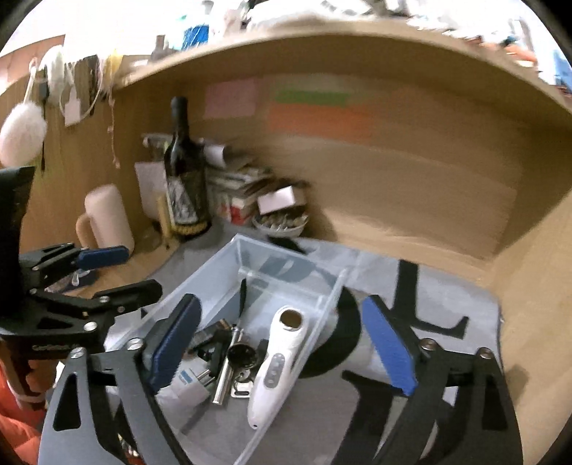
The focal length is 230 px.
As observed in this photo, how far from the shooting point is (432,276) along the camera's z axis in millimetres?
345

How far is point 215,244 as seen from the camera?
16.45 inches

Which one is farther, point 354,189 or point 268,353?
point 354,189

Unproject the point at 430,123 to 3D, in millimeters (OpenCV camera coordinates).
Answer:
(250, -188, 293)

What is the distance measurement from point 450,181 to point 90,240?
2.259 feet

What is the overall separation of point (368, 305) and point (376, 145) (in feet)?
1.132

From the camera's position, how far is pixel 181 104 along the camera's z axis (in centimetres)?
29.3

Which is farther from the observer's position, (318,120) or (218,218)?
(218,218)

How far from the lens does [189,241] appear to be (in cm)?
39.1

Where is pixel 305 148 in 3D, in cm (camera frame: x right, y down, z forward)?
(4.0, -16.7, 42.3)

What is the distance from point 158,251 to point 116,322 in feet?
0.648

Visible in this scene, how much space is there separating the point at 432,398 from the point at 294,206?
399 mm

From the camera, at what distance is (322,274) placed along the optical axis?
36.4 centimetres

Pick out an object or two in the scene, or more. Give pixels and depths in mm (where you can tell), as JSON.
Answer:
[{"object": "small bowl", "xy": [282, 221], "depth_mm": 417}, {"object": "dark wine bottle", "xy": [184, 172], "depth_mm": 341}, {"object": "clear plastic bin", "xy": [214, 282]}, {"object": "metal ratchet handle", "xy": [226, 365], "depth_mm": 207}, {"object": "cream mug", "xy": [104, 216], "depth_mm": 318}]

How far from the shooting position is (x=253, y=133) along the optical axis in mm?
455

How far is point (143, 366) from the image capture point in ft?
0.189

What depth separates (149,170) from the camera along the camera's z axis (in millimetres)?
413

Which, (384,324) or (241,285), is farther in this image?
(241,285)
